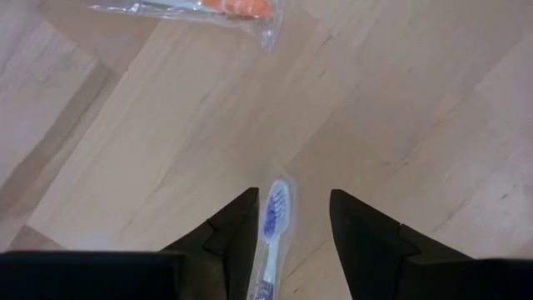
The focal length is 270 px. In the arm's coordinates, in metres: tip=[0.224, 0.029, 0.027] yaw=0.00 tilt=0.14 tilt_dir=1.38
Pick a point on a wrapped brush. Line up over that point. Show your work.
Wrapped brush: at (274, 225)
Where the gripper would land: (285, 170)
Error right in the picture ≈ -0.006 m
Error up in the picture ≈ -0.034 m
Picture right, in the arm's axes = (cos(yaw), sin(yaw)) = (cos(0.00), sin(0.00)) = (1.000, 0.000)
Picture up, in the arm's axes = (-sin(yaw), cos(yaw)) = (0.000, 1.000)
Move = error right × picture right + error up × picture up = -0.006 × (1.000, 0.000) + (-0.034) × (0.000, 1.000) = (-0.006, -0.034) m
New position = tip + move = (0.224, 0.029) + (-0.006, -0.034) = (0.218, -0.005) m
Distance to move = √((-0.006)² + (-0.034)²) = 0.035 m
Lined up before the move (within 0.02 m)? 0.035 ≥ 0.02, so no
